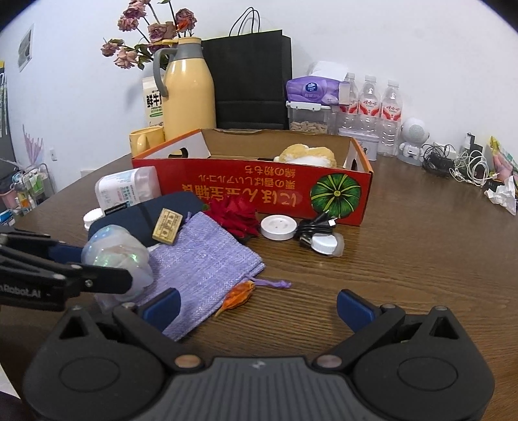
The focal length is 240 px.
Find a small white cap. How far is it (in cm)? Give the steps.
Pixel: (275, 227)
Edges: (260, 227), (296, 227)
Apparent span = 296 - 260 = 36 px
Actual span ≈ 3.9 cm
Distance = focal length * actual span / apparent span = 240 * 3.9 / 36 = 26.0 cm
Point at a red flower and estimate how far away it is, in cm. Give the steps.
Pixel: (234, 212)
Edges: (219, 201), (258, 231)
Apparent span = sqrt((258 - 219)^2 + (231 - 201)^2) = 49 px
Actual span ≈ 5.3 cm
Distance = focal length * actual span / apparent span = 240 * 5.3 / 49 = 26.0 cm
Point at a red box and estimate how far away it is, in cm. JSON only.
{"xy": [238, 165], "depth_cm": 27.6}
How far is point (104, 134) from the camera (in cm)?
93.6
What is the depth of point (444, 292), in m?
0.184
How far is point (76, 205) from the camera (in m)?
0.362
